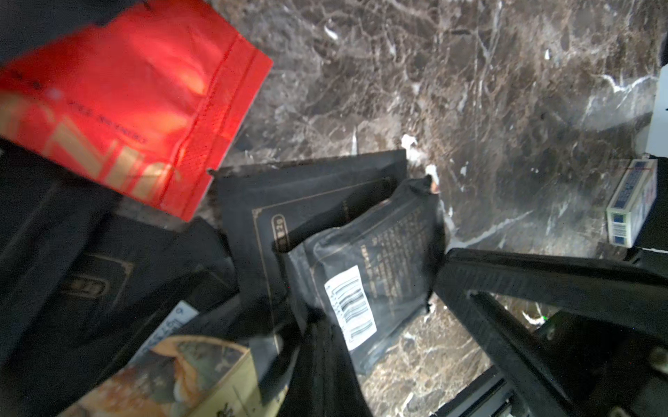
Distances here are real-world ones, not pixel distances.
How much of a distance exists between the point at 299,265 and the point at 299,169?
35mm

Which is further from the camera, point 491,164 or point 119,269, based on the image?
point 491,164

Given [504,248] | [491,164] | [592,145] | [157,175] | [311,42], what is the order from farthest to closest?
1. [592,145]
2. [504,248]
3. [491,164]
4. [311,42]
5. [157,175]

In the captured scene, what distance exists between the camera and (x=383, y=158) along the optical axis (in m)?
0.112

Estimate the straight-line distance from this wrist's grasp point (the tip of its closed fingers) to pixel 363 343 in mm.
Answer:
17

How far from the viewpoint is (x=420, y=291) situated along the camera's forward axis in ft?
0.374

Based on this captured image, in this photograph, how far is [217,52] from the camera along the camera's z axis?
0.068 metres

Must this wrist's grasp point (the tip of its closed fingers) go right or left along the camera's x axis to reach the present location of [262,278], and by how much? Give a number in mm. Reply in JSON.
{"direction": "left", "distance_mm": 25}

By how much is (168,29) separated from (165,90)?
0.014 m

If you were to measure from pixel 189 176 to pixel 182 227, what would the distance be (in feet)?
0.065

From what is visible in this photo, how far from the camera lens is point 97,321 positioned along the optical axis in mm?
67

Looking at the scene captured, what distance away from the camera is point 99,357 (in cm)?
6.6

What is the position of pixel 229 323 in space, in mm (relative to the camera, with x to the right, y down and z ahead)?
(-34, 39, 80)

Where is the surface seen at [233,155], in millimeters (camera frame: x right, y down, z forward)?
(-33, -15, 81)

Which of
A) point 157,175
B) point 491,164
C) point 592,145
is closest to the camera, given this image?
point 157,175

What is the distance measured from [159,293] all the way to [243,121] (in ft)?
0.192

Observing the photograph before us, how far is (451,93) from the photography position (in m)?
0.129

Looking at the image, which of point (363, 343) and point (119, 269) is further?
point (363, 343)

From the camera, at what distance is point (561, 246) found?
0.233m

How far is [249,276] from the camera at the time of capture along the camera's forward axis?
0.281 ft

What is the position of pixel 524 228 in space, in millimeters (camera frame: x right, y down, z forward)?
(160, 20, 190)

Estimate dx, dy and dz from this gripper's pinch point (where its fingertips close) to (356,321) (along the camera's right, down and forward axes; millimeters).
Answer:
(12, -4, 3)

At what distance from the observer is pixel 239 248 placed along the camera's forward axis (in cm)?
8.5

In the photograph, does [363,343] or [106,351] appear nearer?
[106,351]

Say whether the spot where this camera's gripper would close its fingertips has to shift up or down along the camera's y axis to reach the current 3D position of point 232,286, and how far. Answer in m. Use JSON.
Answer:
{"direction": "up", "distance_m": 0.023}

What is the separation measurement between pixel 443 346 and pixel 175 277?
168 millimetres

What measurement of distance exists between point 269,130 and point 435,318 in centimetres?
14.6
